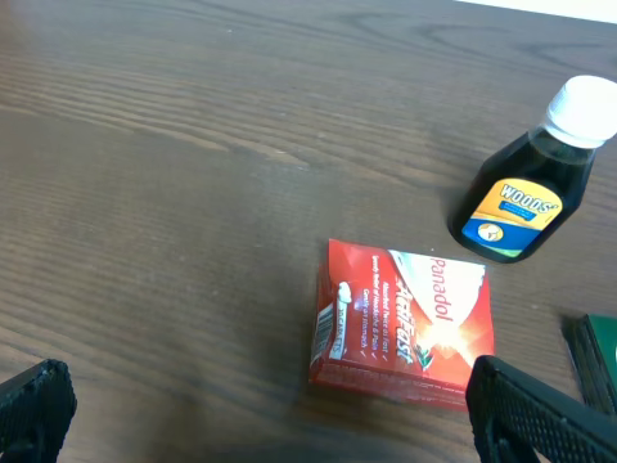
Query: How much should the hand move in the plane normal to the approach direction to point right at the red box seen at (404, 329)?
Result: right: 0.068 m / down: 0.054 m
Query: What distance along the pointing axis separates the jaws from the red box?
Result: around 0.084 m
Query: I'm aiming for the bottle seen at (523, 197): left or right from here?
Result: right
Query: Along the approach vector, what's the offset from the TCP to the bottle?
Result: around 0.136 m
